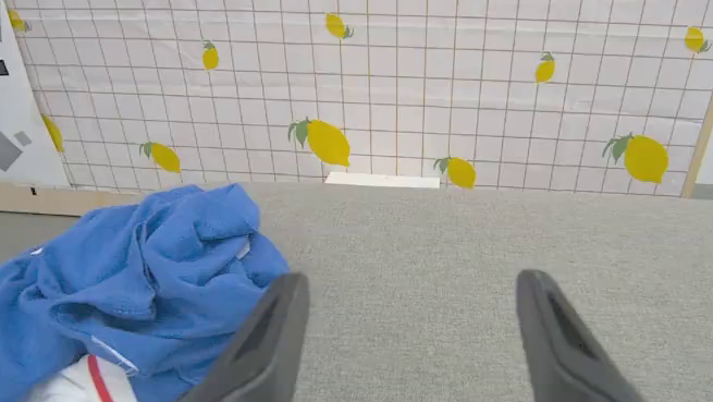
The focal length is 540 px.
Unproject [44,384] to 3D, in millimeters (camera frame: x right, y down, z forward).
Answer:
(-155, 91, 262)

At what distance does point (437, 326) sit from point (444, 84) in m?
0.692

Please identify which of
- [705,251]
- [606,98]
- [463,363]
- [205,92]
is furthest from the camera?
[205,92]

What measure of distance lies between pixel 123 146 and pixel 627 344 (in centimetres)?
103.8

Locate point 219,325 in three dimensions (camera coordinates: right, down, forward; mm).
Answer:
(-67, 61, 259)

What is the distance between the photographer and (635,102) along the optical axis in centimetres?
89.5

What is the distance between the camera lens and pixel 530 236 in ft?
1.319

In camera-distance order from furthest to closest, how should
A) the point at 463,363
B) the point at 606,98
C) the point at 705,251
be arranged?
1. the point at 606,98
2. the point at 705,251
3. the point at 463,363

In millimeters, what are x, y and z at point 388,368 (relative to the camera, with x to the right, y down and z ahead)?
(17, 93, 285)

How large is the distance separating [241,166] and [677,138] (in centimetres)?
81.4

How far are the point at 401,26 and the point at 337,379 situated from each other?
740mm

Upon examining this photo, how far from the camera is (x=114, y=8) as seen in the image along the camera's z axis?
96.7 centimetres

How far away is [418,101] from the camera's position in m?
0.960

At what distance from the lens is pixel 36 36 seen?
101.3cm

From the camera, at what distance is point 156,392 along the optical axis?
26.1 cm

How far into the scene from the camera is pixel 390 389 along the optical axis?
0.273m

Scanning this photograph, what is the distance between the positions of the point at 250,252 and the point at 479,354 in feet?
0.474

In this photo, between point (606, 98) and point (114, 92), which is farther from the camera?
point (114, 92)

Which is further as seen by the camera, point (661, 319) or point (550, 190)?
point (550, 190)

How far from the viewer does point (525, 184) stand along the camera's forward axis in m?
0.998

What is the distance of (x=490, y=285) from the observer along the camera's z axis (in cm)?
34.5

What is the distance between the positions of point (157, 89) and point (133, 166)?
7.26 inches

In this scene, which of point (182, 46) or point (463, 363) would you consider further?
point (182, 46)
